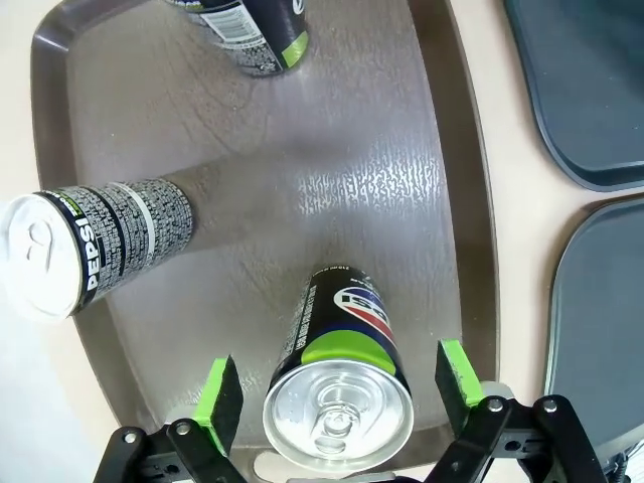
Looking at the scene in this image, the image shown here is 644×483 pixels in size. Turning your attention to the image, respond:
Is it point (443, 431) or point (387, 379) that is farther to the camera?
point (443, 431)

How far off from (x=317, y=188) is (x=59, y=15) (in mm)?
239

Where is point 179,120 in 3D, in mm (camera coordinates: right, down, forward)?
(-90, -80, 210)

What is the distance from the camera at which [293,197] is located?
21.6cm

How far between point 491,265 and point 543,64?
14.1cm

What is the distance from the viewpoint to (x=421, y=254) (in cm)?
22.0

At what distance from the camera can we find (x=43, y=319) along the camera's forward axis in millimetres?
114

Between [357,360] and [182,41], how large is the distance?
21.6 centimetres

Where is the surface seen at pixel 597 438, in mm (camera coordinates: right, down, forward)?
(274, 191, 249)

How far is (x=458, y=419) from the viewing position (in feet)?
0.328

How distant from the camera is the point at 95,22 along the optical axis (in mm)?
195

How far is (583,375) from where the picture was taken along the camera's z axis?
23.5cm

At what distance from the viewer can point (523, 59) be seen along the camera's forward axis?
0.616ft

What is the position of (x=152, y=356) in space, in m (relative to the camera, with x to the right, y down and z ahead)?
(-0.128, 0.084, 0.247)

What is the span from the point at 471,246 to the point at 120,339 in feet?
0.854

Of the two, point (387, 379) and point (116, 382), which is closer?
point (387, 379)

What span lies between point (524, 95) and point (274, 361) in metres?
0.245

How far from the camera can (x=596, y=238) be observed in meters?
0.211

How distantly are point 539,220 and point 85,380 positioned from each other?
386 millimetres

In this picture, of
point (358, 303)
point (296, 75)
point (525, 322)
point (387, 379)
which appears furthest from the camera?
point (525, 322)

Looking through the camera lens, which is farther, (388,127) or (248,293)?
(248,293)

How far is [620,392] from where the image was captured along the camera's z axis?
0.238 metres

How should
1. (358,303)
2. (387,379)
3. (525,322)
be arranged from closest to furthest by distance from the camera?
(387,379)
(358,303)
(525,322)
